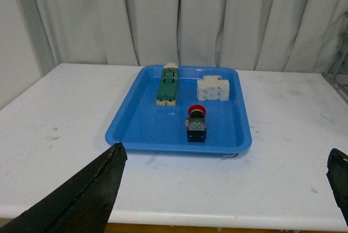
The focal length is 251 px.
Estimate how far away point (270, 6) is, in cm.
64.3
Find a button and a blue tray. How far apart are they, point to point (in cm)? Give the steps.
Button: pixel (197, 123), depth ≈ 47.6 cm
Blue tray: pixel (135, 128), depth ≈ 51.0 cm
Difference across the image ≈ 12.9 cm
Depth difference = 51.0 - 47.6 = 3.4 cm
Straight-line distance = sqrt(difference across the image^2 + depth difference^2) = sqrt(12.9^2 + 3.4^2) = 13.3 cm
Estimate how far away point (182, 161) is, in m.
0.446
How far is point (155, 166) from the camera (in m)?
0.432
